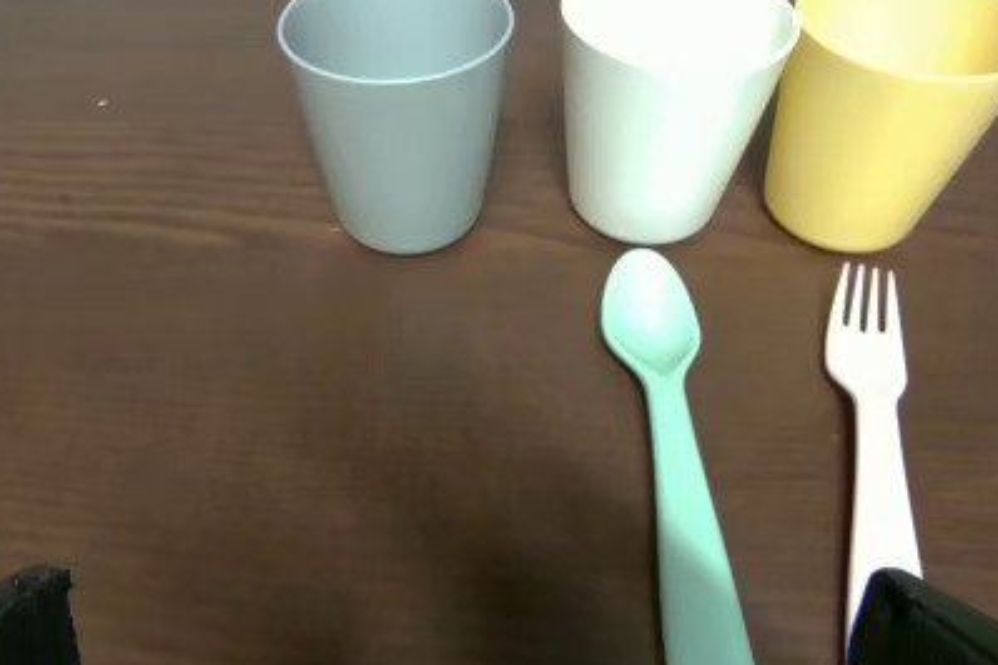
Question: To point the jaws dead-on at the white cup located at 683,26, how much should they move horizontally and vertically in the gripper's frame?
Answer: Right: 3.4 inches, up: 1.5 inches.

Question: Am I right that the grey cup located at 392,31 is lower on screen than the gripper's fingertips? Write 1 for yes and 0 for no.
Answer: 0.

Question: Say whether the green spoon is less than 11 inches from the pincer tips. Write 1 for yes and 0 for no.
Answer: 1

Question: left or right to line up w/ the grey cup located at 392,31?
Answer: Left.

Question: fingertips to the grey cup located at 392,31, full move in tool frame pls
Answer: Left: 0.9 inches, up: 1.5 inches, forward: 9.7 inches.

